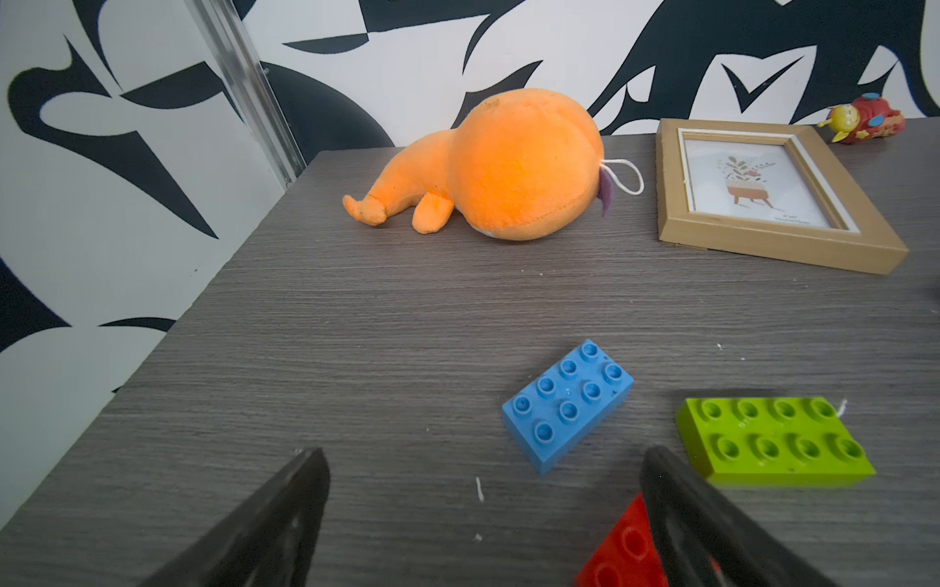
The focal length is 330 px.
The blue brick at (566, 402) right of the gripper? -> Yes
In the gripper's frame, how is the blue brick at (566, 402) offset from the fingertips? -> 4.3 cm to the right; 3.3 cm down; 5.5 cm forward
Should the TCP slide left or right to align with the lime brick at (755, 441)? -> Right
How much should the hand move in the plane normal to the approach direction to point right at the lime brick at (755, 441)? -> 12.1 cm to the right; 3.5 cm down
